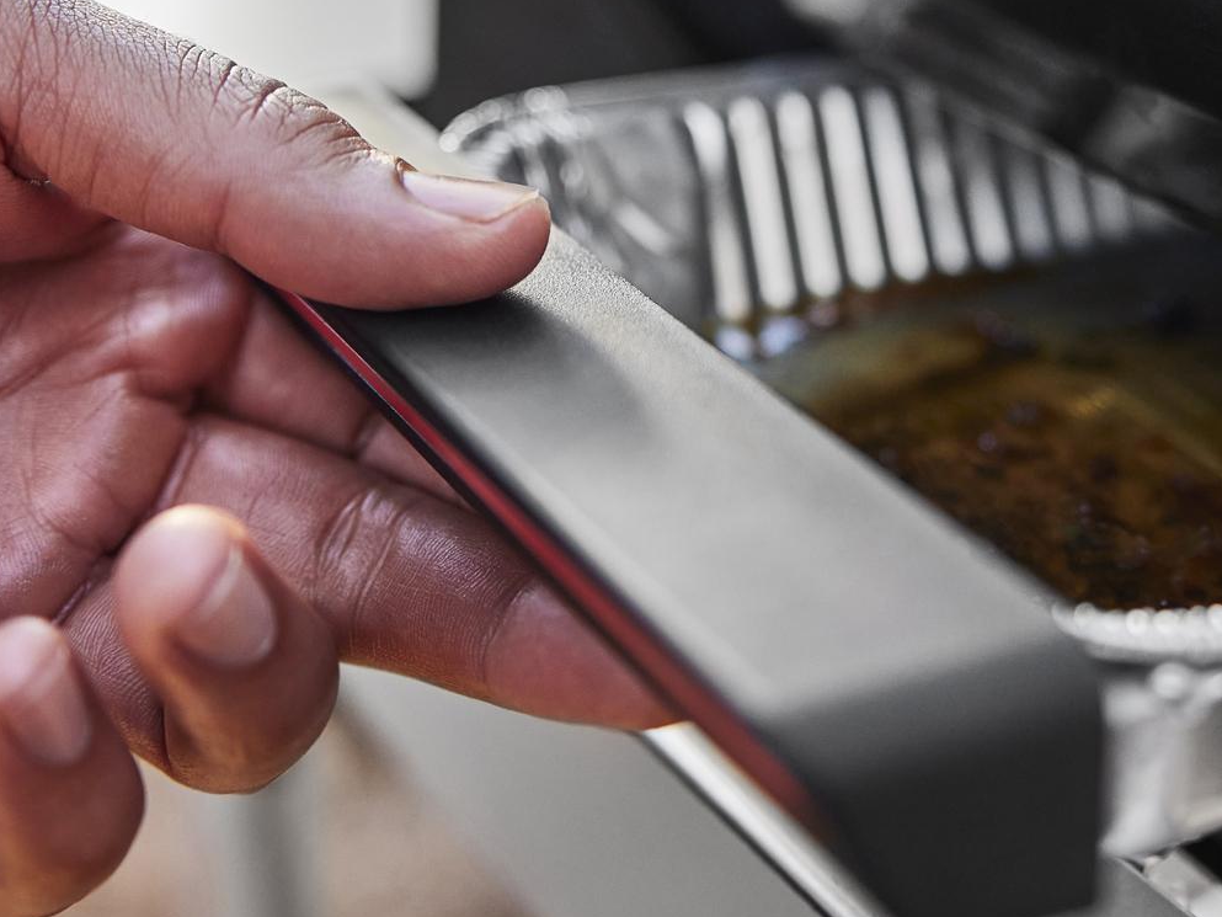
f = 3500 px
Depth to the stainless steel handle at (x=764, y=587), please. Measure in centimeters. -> Maybe 43.0 cm.
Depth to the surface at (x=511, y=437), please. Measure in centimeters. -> Maybe 46.6 cm.
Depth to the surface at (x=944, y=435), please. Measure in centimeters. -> Maybe 56.7 cm.
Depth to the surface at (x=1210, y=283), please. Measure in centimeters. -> Maybe 60.6 cm.
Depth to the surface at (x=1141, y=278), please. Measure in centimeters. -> Maybe 61.6 cm.
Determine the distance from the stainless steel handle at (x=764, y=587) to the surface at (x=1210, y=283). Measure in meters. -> About 0.193 m, straight-line.
